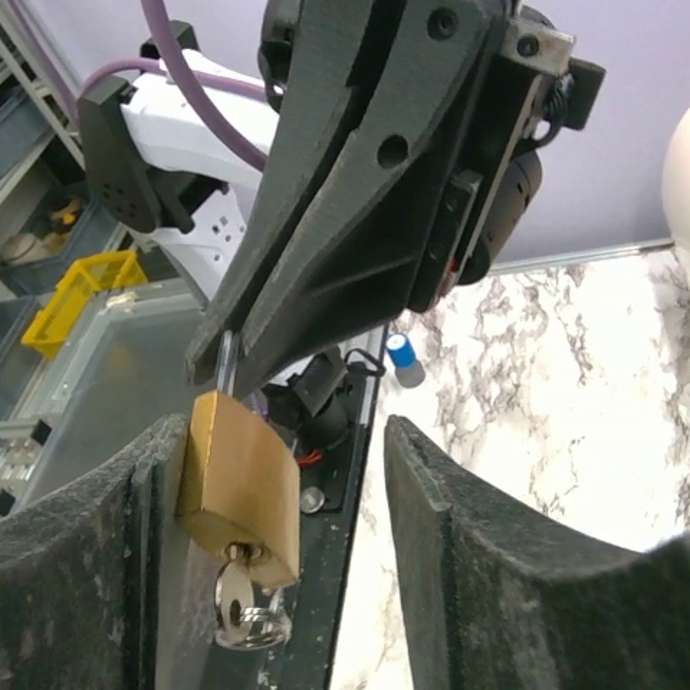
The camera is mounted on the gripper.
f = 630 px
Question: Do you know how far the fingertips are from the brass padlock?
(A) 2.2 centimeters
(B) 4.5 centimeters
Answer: A

